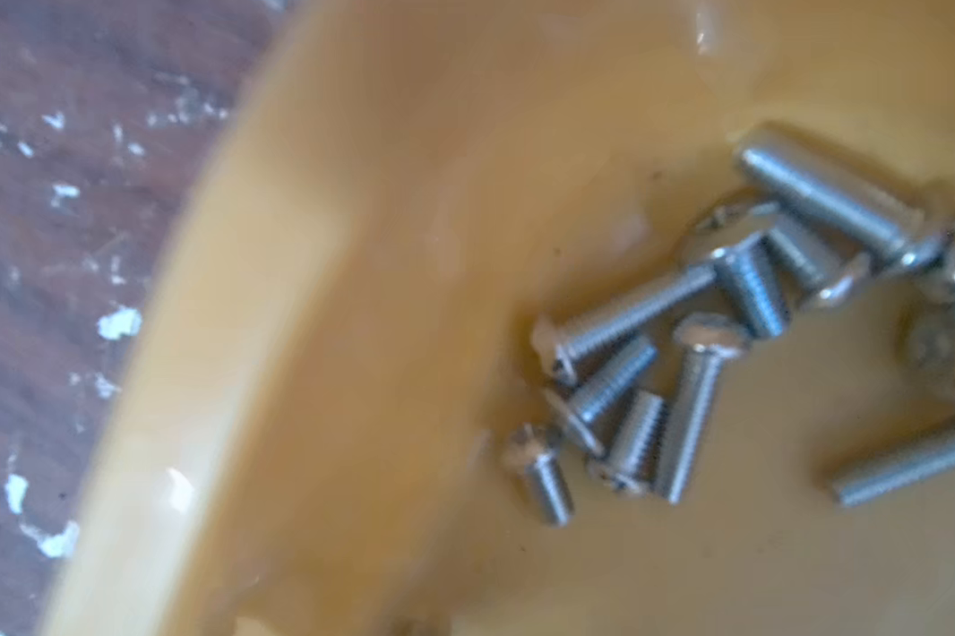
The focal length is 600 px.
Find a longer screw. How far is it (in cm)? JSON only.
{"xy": [823, 189], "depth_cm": 7.3}
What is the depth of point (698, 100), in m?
0.076
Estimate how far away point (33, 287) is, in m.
0.097
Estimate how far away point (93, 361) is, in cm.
9.9
